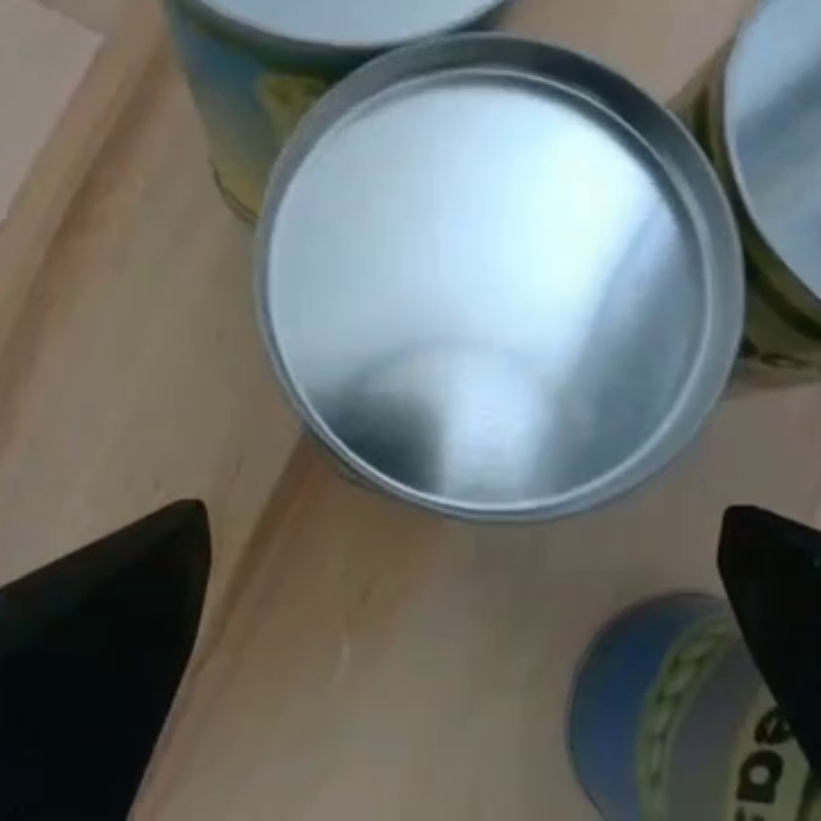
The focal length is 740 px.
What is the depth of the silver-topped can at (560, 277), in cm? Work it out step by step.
Physical size ≈ 6.9 cm
Endpoints: (256, 277), (740, 277)
Size in the image = 740 - 256 = 484 px
Depth = focal length × physical size / size in the image = 740 × 6.9 / 484 = 10.5 cm
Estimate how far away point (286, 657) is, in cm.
18.9
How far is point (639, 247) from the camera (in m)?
0.107
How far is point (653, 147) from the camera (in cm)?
10.7
